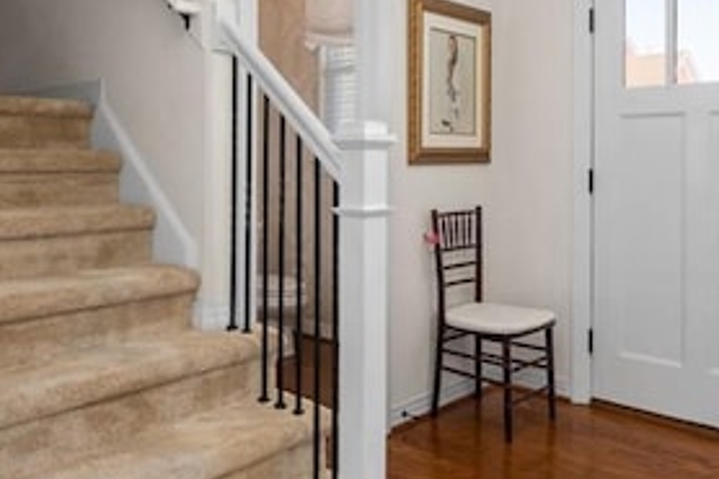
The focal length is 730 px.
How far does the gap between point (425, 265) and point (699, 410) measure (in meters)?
1.31

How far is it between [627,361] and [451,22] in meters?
1.76

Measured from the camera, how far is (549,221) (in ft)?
11.8

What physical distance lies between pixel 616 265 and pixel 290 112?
6.32 ft

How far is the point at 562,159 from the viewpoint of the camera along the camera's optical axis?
351 centimetres

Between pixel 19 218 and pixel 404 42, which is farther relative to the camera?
pixel 404 42

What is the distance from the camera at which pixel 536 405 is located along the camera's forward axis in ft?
11.7

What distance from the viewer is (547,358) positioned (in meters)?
3.47

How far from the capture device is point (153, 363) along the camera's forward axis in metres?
2.05

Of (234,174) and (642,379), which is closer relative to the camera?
(234,174)

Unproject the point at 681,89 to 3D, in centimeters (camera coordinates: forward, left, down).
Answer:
(312, -140, -66)

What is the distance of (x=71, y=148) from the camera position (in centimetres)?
280

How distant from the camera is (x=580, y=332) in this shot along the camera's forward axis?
11.6ft

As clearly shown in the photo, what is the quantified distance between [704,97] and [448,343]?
1620 millimetres

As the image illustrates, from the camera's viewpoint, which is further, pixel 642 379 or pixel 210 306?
pixel 642 379

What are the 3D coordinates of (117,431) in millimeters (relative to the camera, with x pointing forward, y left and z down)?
(1980, 624, 481)

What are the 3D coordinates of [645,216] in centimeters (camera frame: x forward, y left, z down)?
(330, -128, -12)

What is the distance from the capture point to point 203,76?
2.44 metres

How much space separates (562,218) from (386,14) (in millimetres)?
1310

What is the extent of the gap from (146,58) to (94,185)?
1.67 feet

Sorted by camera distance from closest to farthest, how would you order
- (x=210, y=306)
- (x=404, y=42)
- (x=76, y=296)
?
(x=76, y=296)
(x=210, y=306)
(x=404, y=42)

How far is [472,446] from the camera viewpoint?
308cm

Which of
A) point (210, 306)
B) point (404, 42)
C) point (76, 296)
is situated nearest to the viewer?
point (76, 296)
